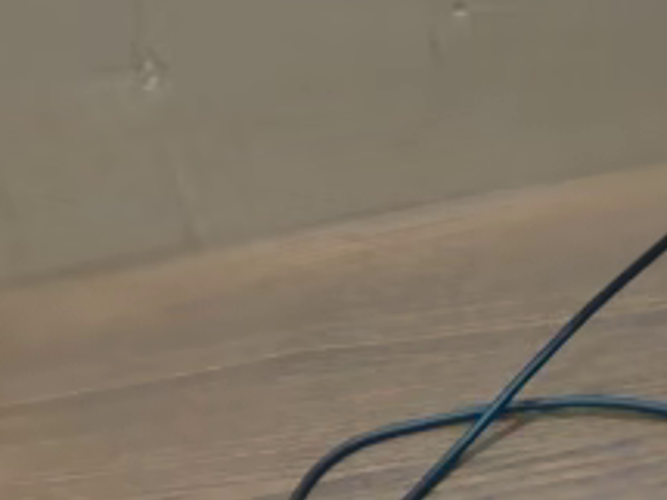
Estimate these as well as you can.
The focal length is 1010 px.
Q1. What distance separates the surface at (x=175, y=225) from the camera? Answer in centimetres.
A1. Around 66.0 cm

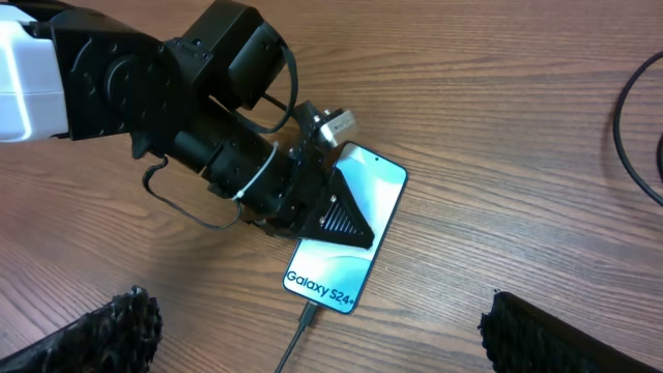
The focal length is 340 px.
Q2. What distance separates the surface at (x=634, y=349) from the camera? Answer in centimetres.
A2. Around 25.0 cm

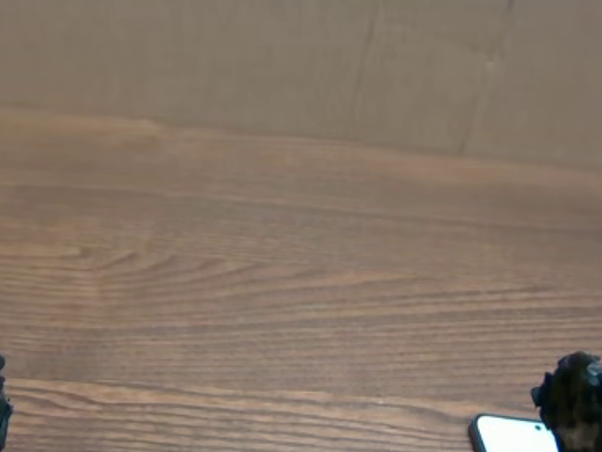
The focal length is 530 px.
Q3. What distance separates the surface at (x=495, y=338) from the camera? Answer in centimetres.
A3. Around 38.2 cm

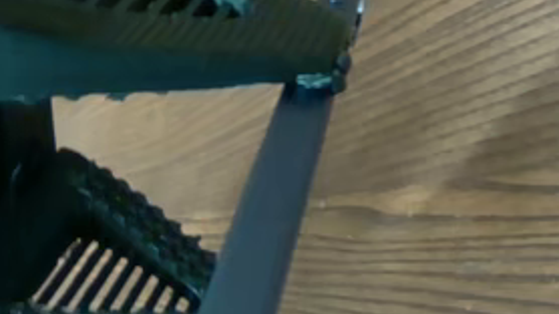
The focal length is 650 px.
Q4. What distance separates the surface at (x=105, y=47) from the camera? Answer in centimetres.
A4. Around 9.0 cm

